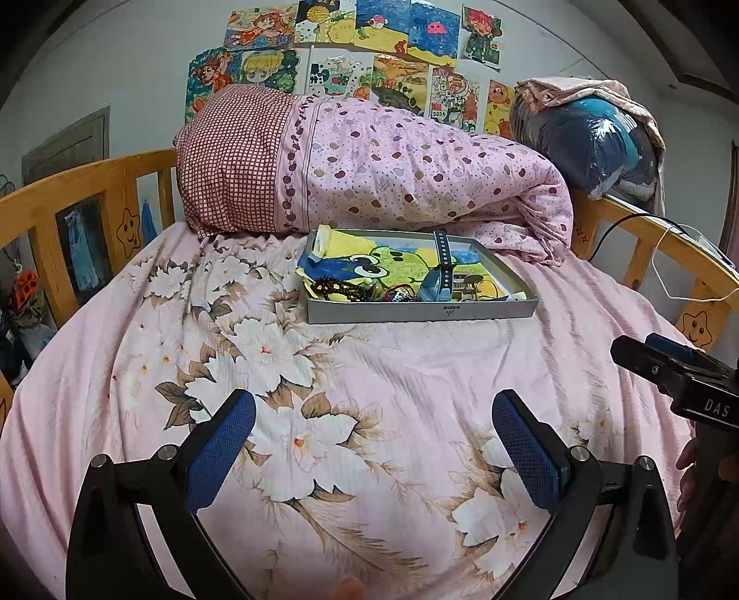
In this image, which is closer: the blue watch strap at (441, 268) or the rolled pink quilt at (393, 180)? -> The blue watch strap
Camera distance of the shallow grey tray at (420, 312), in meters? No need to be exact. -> 0.35m
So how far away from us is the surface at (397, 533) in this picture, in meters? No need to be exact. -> 0.14m
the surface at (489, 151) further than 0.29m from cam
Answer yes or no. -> Yes
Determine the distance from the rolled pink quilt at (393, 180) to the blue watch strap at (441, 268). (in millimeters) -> 236mm
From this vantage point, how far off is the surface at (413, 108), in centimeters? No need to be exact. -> 102cm
